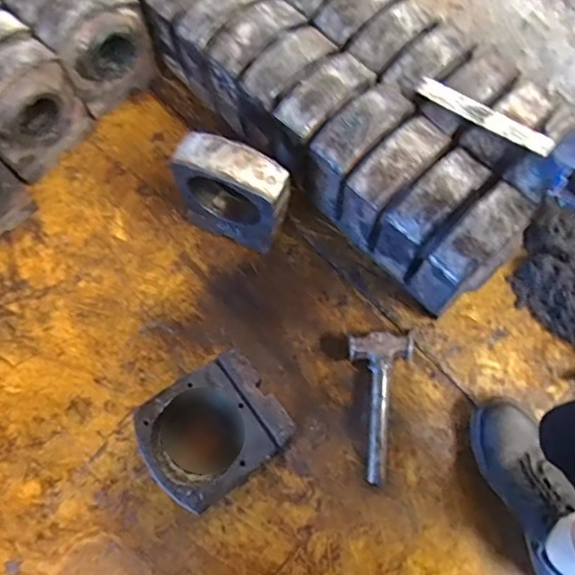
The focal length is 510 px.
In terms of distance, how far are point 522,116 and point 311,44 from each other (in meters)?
0.33

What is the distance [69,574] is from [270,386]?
37.4 centimetres

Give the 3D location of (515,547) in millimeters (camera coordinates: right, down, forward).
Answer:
(319, 364, 715)

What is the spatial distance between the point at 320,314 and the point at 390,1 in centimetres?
50.8

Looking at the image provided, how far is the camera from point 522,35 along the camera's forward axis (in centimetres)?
106.1

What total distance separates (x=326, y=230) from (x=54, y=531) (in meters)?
0.61

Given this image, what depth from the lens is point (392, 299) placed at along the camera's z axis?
832 mm

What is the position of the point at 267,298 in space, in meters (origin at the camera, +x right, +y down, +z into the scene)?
(-0.033, 0.017, 0.832)

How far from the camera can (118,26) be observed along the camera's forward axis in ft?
2.71

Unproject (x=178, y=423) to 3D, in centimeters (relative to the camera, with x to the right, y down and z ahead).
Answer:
(-15.7, 19.7, 73.5)

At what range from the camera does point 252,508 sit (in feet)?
2.41

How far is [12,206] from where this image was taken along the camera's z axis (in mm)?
828

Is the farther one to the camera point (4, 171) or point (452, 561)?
point (4, 171)

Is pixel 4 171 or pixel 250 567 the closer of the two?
pixel 250 567

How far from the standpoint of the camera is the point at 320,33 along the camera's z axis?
0.80m

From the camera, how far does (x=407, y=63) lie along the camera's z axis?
77.1 centimetres

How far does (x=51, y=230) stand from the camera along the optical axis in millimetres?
868

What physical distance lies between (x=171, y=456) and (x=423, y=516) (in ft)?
1.22

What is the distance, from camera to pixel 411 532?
2.374 feet

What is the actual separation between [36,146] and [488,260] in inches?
28.50

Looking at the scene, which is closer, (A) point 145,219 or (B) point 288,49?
(B) point 288,49

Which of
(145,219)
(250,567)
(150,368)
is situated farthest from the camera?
(145,219)

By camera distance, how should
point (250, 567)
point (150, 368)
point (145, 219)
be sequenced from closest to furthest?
point (250, 567), point (150, 368), point (145, 219)
